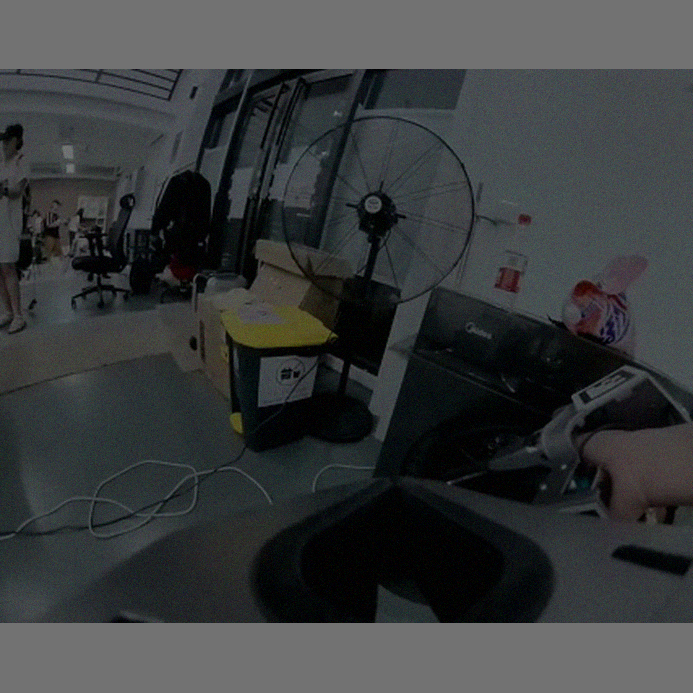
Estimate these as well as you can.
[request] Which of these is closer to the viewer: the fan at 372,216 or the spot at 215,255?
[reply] The fan at 372,216 sits closer.
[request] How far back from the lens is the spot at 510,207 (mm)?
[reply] It's 853 millimeters away.
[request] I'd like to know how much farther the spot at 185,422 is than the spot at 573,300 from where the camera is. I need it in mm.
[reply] Roughly 818 millimeters farther from the camera.
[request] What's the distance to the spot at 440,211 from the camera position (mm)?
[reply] Approximately 994 millimeters.
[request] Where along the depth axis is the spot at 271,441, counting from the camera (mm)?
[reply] 1046 millimeters, roughly.
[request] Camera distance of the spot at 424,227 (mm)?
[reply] Roughly 1058 millimeters from the viewpoint.
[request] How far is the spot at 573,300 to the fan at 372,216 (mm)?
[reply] My estimate is 849 millimeters.
